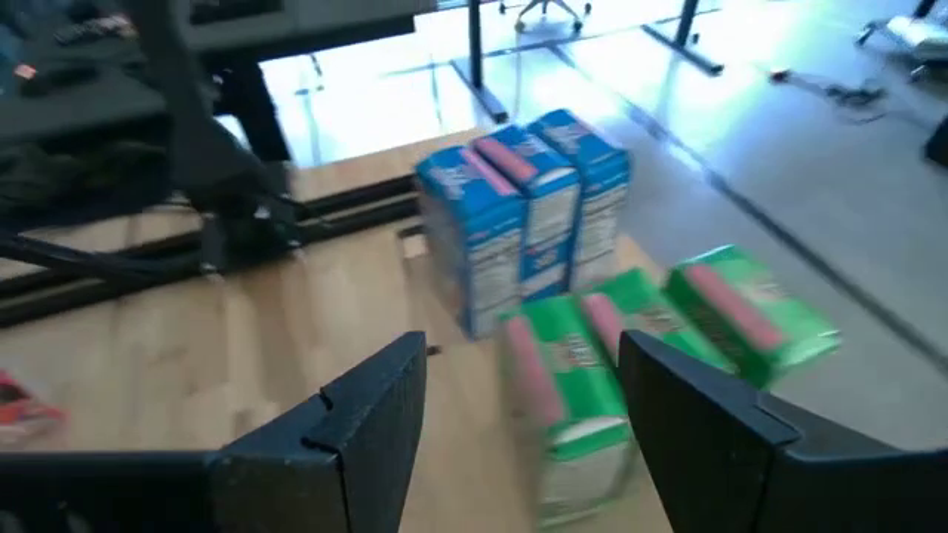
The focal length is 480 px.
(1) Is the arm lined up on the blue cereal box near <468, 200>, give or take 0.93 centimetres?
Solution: No
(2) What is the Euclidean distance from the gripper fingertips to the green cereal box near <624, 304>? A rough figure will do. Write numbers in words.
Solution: Thirteen centimetres
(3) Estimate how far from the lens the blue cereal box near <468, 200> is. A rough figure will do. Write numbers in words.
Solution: Twenty-nine centimetres
